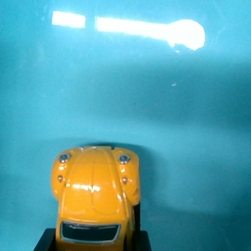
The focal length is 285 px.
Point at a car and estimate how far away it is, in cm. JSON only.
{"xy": [93, 204], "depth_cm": 13.6}
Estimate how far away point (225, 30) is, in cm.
14.4
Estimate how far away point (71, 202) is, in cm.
13.8
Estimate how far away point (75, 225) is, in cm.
13.6
